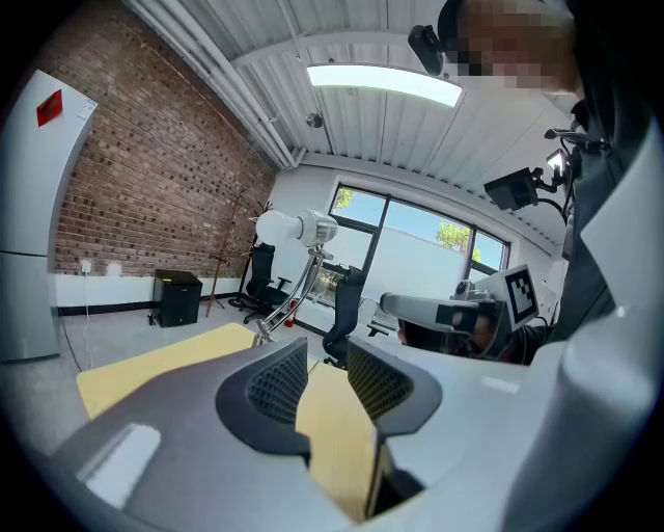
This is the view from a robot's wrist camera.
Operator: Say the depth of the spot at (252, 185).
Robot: 2275mm
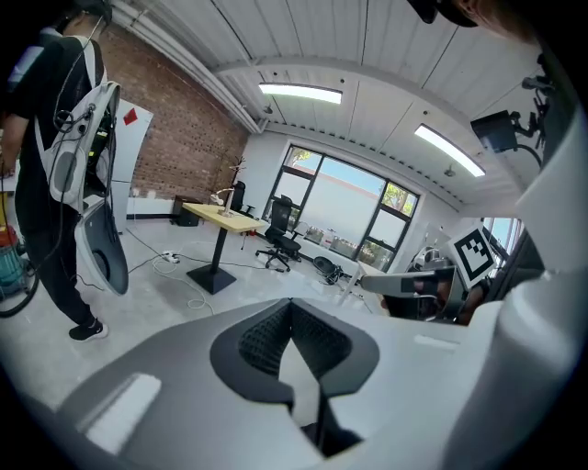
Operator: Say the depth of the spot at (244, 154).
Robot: 3463mm
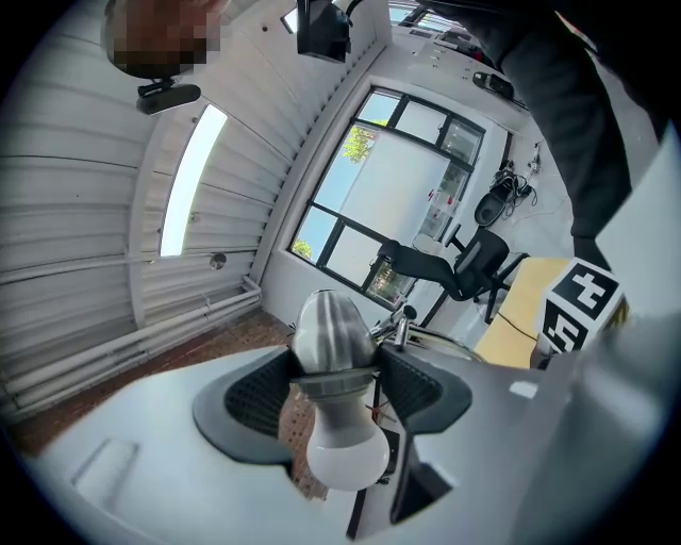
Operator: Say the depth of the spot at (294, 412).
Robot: 1416mm
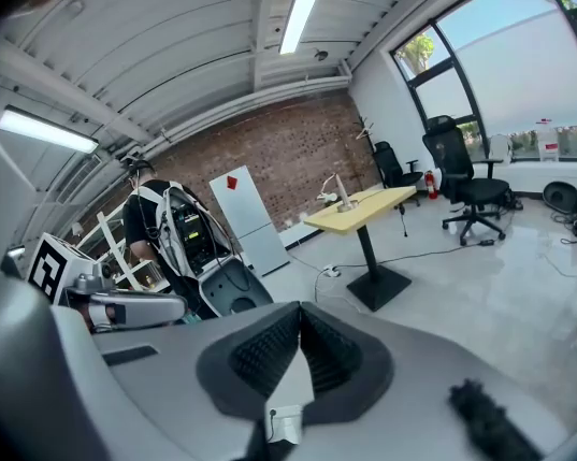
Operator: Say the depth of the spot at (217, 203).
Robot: 2607mm
